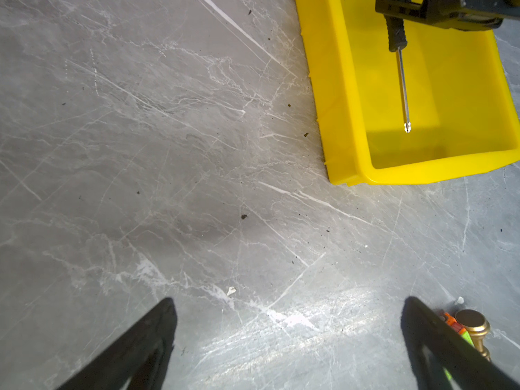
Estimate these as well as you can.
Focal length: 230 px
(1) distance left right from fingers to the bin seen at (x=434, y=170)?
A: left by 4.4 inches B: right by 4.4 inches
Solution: B
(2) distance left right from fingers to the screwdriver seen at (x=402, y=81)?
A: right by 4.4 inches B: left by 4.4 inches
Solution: A
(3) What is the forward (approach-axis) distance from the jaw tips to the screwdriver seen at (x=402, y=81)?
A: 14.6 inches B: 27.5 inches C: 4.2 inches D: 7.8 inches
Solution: D
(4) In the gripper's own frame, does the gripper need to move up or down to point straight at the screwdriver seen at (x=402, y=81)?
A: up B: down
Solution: A
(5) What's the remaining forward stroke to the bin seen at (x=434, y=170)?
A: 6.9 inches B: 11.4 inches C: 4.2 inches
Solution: C
